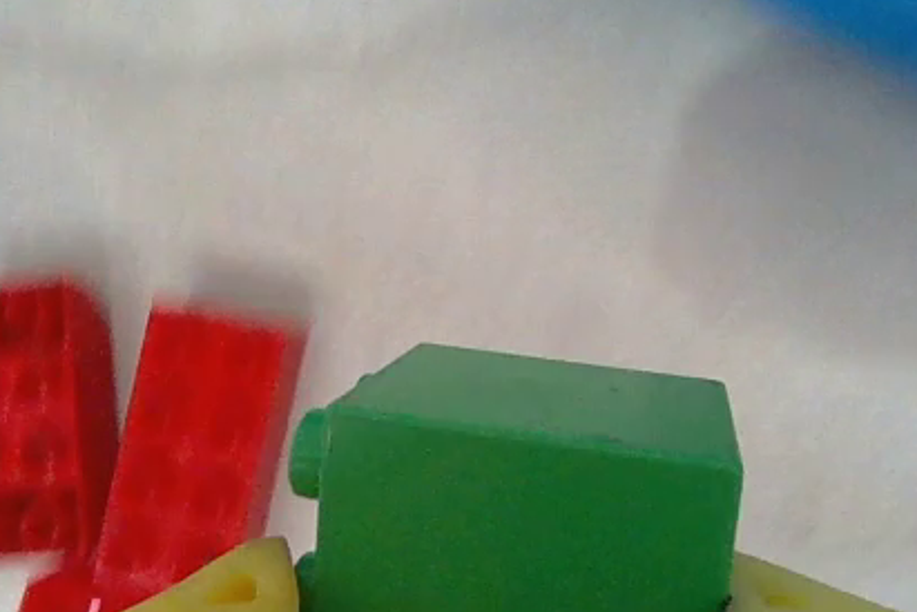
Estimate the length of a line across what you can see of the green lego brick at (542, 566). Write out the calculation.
Actual size ≈ 3.9 cm
Edge pixels: (317, 538), (728, 590)
Size in the image = sqrt((728 - 317)^2 + (590 - 538)^2) = 414 px
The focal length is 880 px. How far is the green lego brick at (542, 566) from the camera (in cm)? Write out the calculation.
Distance = focal length * actual size / size in the image = 880 * 3.9 / 414 = 8.3 cm
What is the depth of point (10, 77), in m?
0.221
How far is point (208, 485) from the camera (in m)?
0.194
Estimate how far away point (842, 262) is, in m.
0.204
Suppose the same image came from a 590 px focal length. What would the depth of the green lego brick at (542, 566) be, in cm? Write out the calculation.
Distance = focal length * actual size / size in the image = 590 * 3.9 / 414 = 5.6 cm
